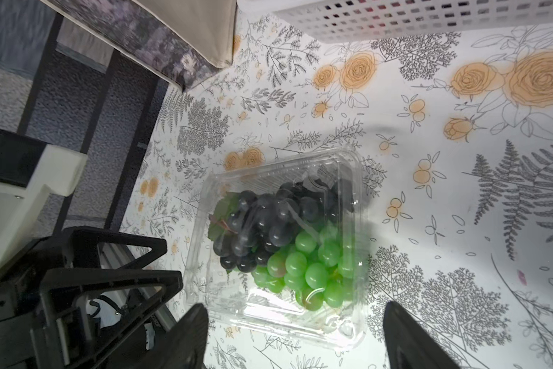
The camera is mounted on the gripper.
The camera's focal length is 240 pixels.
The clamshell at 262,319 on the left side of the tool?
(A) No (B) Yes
(B) Yes
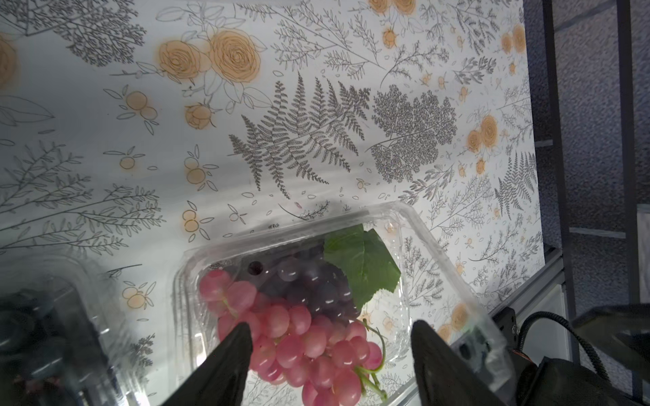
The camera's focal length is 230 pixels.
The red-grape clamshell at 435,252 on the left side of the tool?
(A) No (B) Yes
(A) No
